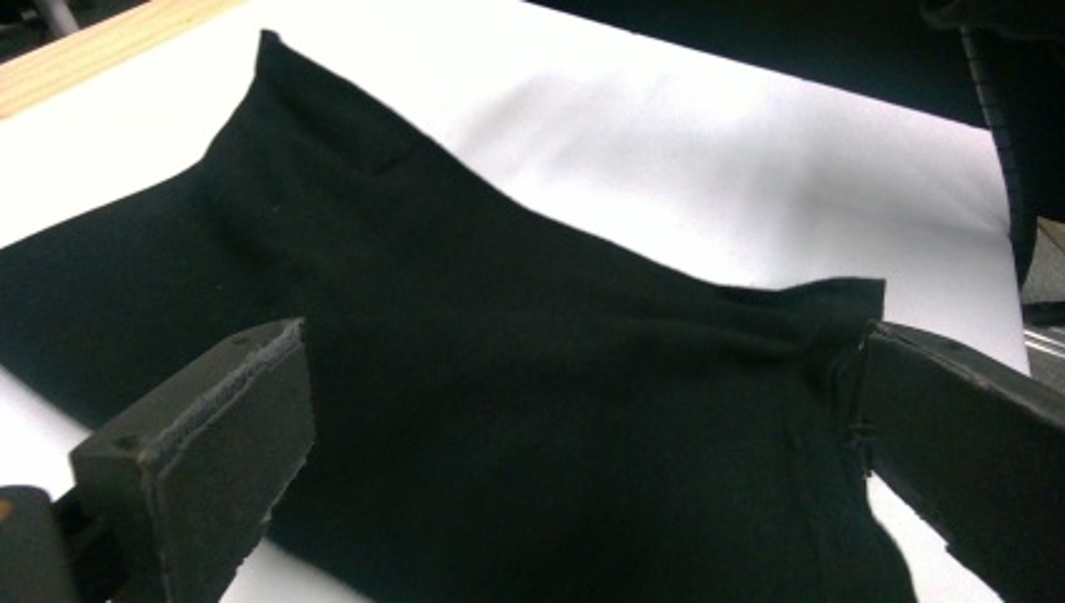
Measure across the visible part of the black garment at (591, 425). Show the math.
Actual size: about 34.7 cm
Edges: (82, 218), (894, 549)
Apparent size = sqrt((894 - 82)^2 + (549 - 218)^2) = 877 px
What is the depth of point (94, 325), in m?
0.207
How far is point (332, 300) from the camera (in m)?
0.213
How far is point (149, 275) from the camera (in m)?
0.224
